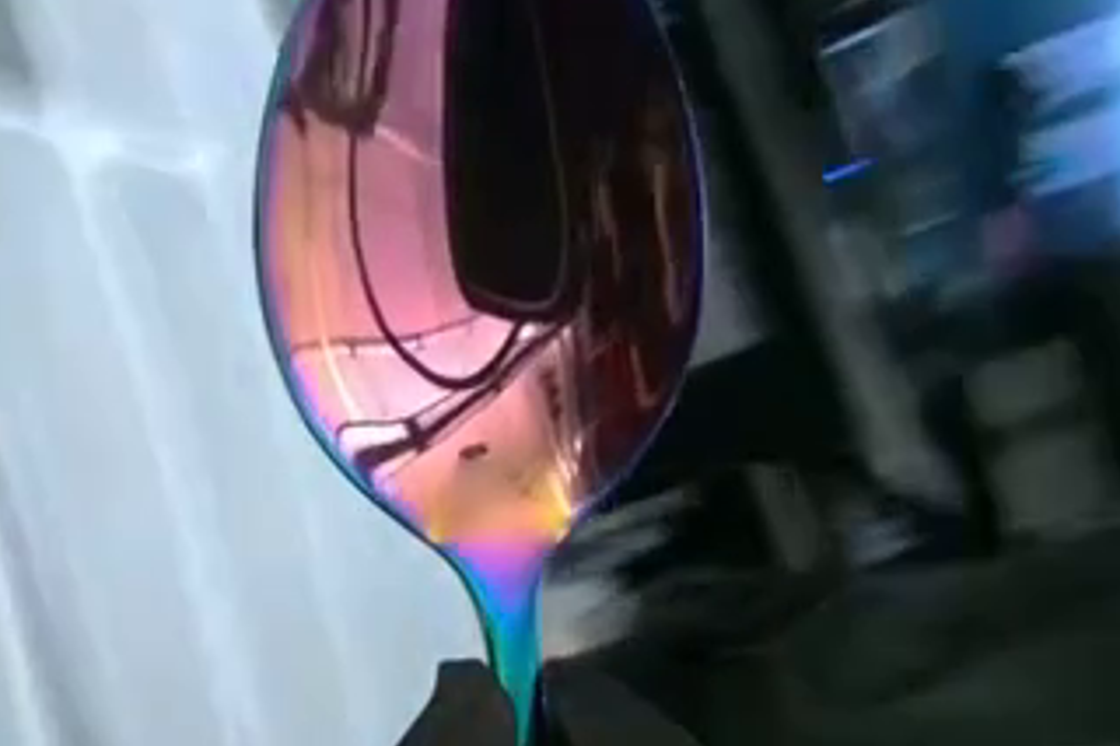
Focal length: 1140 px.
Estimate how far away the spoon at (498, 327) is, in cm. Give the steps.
Physical size ≈ 3.6 cm
Edges: (271, 327), (694, 327)
Size in pixels = 694 - 271 = 423 px
Distance from the camera = focal length × physical size / size in pixels = 1140 × 3.6 / 423 = 9.7 cm
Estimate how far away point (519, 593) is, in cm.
9.7
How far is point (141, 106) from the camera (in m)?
0.330
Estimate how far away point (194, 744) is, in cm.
28.4
